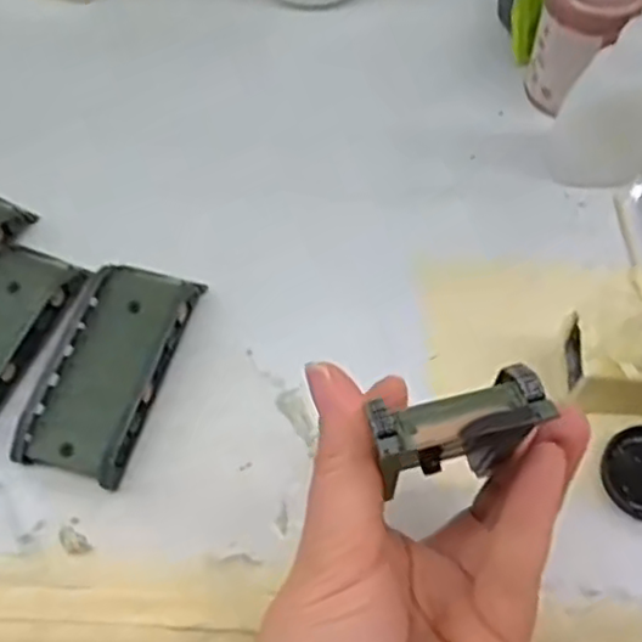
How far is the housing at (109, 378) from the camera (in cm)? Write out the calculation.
Endpoints: (149, 271), (62, 468)
Actual span ≈ 8.9 cm
Apparent span = √((149 − 62)² + (468 − 271)²) = 215 px
Focal length ≈ 790 px
Depth = focal length × actual span / apparent span = 790 × 8.9 / 215 = 32.7 cm
